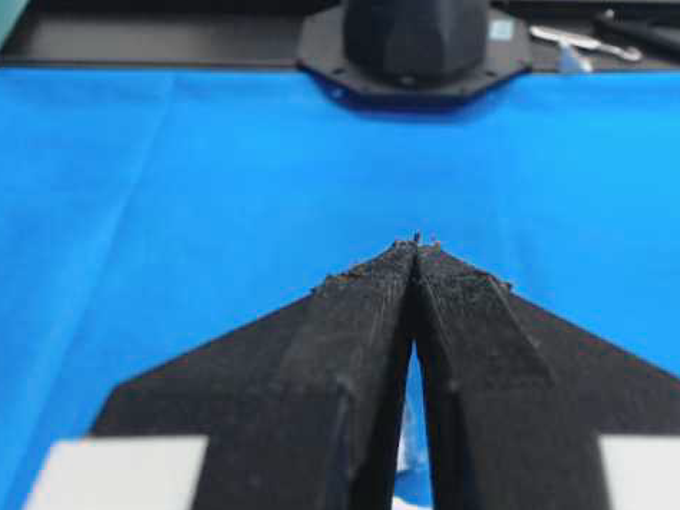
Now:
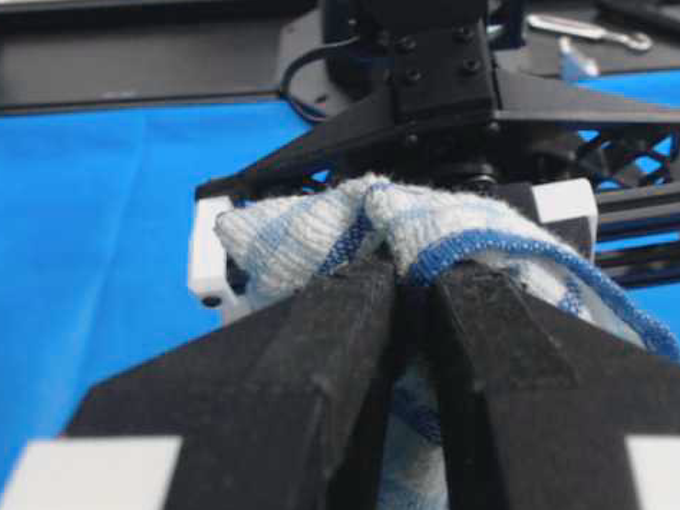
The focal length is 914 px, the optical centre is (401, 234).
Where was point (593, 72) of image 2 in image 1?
[587, 69]
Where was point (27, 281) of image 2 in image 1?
[57, 196]
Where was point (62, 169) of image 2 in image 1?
[93, 114]
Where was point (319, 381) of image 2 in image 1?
on the gripper
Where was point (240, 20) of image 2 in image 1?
[264, 14]
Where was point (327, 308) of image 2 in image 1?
on the gripper
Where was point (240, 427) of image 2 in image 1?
on the gripper
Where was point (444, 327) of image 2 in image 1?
on the gripper
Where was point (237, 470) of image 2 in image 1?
on the gripper
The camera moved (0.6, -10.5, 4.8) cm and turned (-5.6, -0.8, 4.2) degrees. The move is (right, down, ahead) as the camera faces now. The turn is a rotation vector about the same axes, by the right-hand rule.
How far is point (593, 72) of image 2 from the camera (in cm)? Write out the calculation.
In image 1: (587, 69)
Lens distortion: small
Without the rotation = (587, 69) rotated by (5.6, 0.8, -4.2) degrees = (589, -40)
Shift in y = -40 - 72 = -112 px
Pixels from centre = -40 - 234 = -274 px
Depth = (focal length * move down - pixels from centre * move ahead) / shift = (914 * (-10.5) - (-274) * 4.8) / (-112) = (-9597 - (-1315.2)) / (-112) = -8281.8 / (-112) = 73.9 cm
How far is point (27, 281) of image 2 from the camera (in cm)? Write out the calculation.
In image 1: (57, 196)
Lens distortion: small
Without the rotation = (57, 196) rotated by (5.6, 0.8, -4.2) degrees = (64, 131)
Shift in y = 131 - 281 = -150 px
Pixels from centre = 131 - 234 = -103 px
Depth = (focal length * move down - pixels from centre * move ahead) / shift = (914 * (-10.5) - (-103) * 4.8) / (-150) = (-9597 - (-494.4)) / (-150) = -9102.6 / (-150) = 60.7 cm
